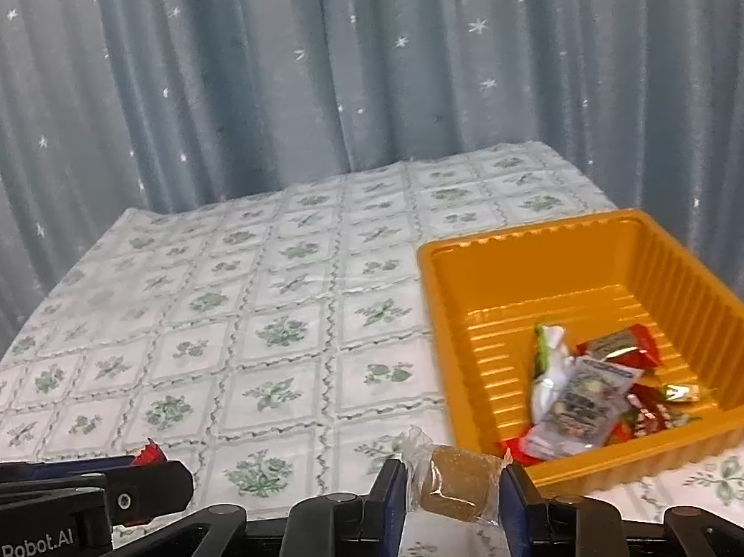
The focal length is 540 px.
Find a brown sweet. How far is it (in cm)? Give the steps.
Position in the image: (459, 480)
Endpoints: (440, 515), (457, 448)
Span in pixels = sqrt((457 - 440)^2 + (515 - 448)^2) = 69 px
Actual span ≈ 1.9 cm
Depth = focal length * actual span / span in pixels = 540 * 1.9 / 69 = 14.9 cm
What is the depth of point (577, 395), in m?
0.321
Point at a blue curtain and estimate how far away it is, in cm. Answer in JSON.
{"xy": [383, 31], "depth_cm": 78.8}
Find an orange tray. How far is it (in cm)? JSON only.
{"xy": [727, 311], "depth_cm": 34.1}
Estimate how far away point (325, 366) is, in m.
0.451
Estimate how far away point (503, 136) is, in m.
0.877
